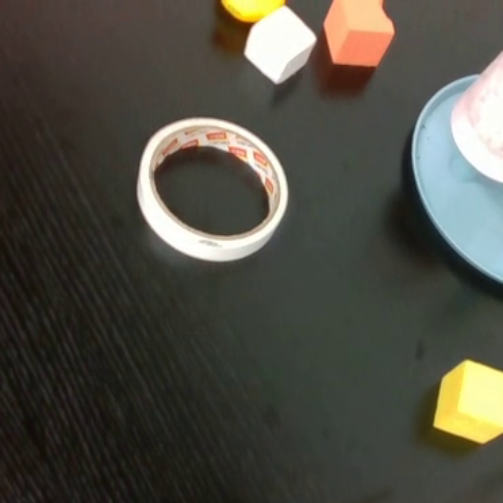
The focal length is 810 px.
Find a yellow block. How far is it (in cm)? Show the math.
Pixel: (477, 392)
Opposite edges: (464, 438), (489, 366)
Size in pixels = sqrt((489 - 464)^2 + (438 - 366)^2) = 76 px
Physical size: about 4.7 cm
Distance from the camera = focal length * physical size / size in pixels = 810 * 4.7 / 76 = 50.1 cm
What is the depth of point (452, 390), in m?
0.488
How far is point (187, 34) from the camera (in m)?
0.543
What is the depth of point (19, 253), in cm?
45.2
